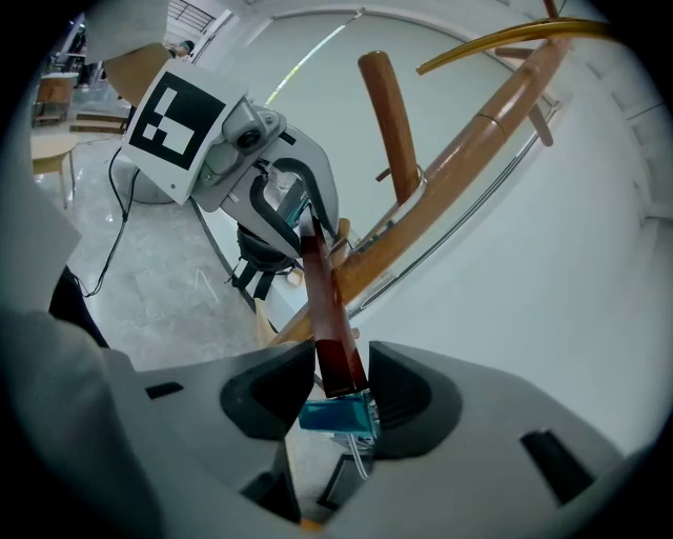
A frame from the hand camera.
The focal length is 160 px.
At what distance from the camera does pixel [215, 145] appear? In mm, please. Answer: 83 mm
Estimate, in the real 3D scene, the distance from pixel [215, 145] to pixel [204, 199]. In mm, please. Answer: 49 mm
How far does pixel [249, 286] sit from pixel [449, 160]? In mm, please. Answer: 1170 mm
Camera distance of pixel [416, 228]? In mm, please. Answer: 104 mm
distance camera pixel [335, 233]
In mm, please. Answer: 164 mm
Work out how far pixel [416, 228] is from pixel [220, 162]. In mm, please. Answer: 158 mm
